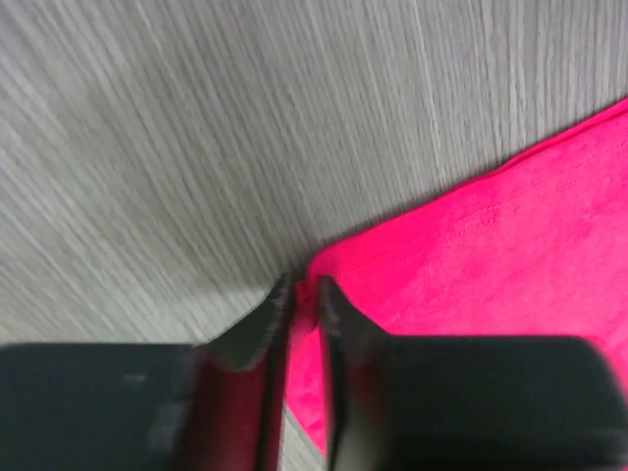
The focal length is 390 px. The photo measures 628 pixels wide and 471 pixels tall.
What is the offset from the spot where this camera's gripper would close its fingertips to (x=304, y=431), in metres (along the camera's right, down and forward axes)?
(-0.002, 0.078, 0.042)

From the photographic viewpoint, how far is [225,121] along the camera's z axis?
120 mm

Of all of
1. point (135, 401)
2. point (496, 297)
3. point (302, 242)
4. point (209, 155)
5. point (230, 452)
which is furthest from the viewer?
point (496, 297)

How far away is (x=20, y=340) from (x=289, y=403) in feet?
0.35

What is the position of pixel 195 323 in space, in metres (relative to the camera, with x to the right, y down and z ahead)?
(-0.046, 0.033, 0.148)

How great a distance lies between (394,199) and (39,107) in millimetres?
117

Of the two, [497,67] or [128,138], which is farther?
[497,67]

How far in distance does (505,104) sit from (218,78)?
106mm

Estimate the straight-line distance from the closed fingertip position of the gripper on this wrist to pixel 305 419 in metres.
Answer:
0.07

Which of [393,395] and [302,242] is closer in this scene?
[393,395]

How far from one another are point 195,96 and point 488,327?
166mm

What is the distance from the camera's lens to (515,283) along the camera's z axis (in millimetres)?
180

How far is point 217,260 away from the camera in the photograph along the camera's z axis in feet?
0.46

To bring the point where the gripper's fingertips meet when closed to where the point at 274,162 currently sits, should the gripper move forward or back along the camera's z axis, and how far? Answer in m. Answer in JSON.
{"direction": "back", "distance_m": 0.020}

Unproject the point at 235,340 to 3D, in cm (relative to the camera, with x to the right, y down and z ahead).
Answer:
(-1.7, 2.2, 8.4)

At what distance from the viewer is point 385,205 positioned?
0.15 metres

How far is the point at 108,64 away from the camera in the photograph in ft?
0.35

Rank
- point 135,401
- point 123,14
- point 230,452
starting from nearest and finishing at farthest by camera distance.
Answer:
point 135,401, point 230,452, point 123,14

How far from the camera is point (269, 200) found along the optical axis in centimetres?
13.5

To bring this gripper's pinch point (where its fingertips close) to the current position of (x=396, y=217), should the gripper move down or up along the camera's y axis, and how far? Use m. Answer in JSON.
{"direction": "up", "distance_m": 0.026}

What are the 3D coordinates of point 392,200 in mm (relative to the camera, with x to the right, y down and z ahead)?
(30, -14, 149)

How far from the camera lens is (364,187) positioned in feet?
0.47

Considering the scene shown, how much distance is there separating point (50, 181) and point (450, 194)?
0.455 feet

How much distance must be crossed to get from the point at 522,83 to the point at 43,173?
16.5 centimetres

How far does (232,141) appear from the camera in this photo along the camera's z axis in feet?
0.40

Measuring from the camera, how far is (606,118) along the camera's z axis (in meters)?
0.16

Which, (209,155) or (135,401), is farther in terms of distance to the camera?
(209,155)
